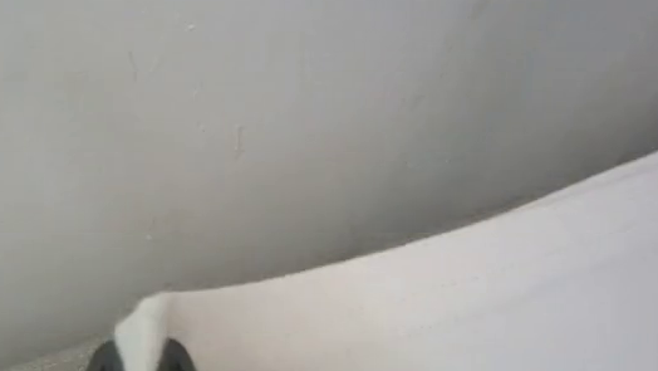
Input: What's the depth to point (379, 188) in meters? Use a full sentence.
Output: From the viewpoint of this photo, point (379, 188) is 0.355 m away.
Input: From where this photo was taken, how far away is point (421, 87) in meters? Use a full sentence.
Output: Point (421, 87) sits 0.316 m from the camera.
Input: Camera distance of point (140, 221) in meters? Use a full sentence.
Output: From where the picture was taken, point (140, 221) is about 0.285 m away.
Input: Say the depth of point (345, 45). In meters, please. Use a full sentence.
Output: In this image, the depth of point (345, 45) is roughly 0.276 m.
Input: Give me the direct distance from point (421, 87) to point (333, 135). In meters, please. Use a full sentence.
Output: In the real scene, point (421, 87) and point (333, 135) are separated by 0.045 m, point to point.
Input: depth of point (425, 162)
In meters, please. Use a full sentence.
Output: From the lens, point (425, 162) is about 0.359 m away.
Input: Let me know the depth of point (157, 52). In meters, please. Use a full sentence.
Output: Along the camera's viewing axis, point (157, 52) is 0.232 m out.
Input: Give the depth of point (333, 135) relative to the camera. In meters, please. Use a full sentence.
Output: The depth of point (333, 135) is 0.309 m.
